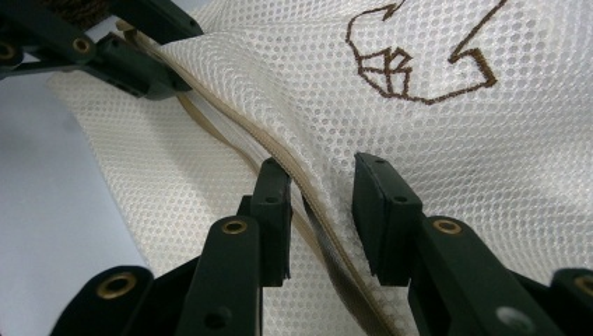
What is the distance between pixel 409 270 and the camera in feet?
0.261

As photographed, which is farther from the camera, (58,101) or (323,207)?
(58,101)

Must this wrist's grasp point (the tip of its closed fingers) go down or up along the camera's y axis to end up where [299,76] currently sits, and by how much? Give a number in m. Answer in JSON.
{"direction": "up", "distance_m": 0.047}

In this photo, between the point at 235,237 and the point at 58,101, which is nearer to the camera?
the point at 235,237

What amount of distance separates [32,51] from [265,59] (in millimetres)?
87

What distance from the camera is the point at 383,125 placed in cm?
12.1

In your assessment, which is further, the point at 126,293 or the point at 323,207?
the point at 323,207

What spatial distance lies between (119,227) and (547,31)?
0.225 m

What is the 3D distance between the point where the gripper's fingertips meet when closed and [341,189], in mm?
8

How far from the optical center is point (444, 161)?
12.4 centimetres

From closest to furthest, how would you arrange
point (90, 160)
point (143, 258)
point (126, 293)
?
point (126, 293) → point (143, 258) → point (90, 160)

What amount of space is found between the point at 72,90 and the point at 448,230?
0.730ft

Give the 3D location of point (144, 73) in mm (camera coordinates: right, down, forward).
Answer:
(-66, -41, 131)

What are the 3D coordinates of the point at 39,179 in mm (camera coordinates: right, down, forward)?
(-154, 7, 182)

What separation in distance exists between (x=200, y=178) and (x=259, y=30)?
0.273ft

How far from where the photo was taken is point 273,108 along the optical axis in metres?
0.112

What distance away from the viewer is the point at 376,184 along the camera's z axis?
85mm

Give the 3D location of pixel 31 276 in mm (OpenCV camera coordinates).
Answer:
(-141, 58, 161)

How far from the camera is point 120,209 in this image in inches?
6.65

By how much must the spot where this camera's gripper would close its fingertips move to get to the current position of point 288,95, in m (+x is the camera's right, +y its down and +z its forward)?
(-0.012, -0.039, 0.025)

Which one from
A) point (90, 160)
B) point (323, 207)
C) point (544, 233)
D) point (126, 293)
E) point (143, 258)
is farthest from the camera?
point (90, 160)

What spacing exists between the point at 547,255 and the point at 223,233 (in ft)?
0.420

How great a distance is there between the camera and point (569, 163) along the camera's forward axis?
0.127 m

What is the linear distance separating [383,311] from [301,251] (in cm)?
4.9

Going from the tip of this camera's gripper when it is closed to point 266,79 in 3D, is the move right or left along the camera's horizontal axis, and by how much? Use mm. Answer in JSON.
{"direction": "left", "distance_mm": 22}

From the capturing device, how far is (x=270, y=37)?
5.50 inches

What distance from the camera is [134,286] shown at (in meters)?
0.058
